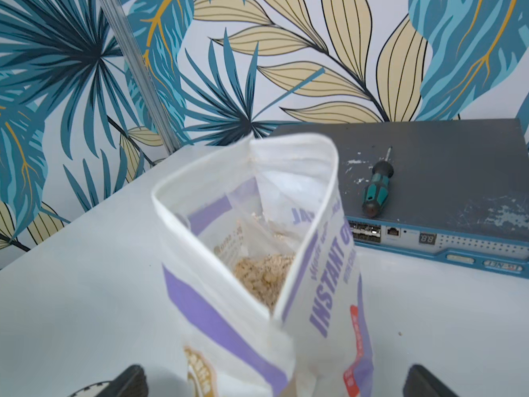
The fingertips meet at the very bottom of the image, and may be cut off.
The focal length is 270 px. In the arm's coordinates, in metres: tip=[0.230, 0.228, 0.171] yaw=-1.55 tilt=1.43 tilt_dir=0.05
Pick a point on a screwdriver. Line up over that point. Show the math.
Screwdriver: pixel (376, 191)
Going straight down, the gripper lands at: (275, 378)
Offset right in the picture ≈ 0.105 m
Offset up in the picture ≈ 0.230 m
Picture right, in the arm's axes = (cos(yaw), sin(yaw)) = (cos(-1.55), sin(-1.55)) = (0.021, -1.000)
Picture up, in the arm's axes = (-sin(yaw), cos(yaw)) = (1.000, 0.021)
Move = offset right × picture right + offset up × picture up = 0.105 × (0.021, -1.000) + 0.230 × (1.000, 0.021) = (0.232, -0.100) m
Goal = tip + move = (0.230, 0.228) + (0.232, -0.100) = (0.462, 0.128) m
Distance to move = √(0.232² + (-0.100)²) = 0.253 m
Already lined up (within 0.02 m)? 0.253 ≥ 0.02, so no
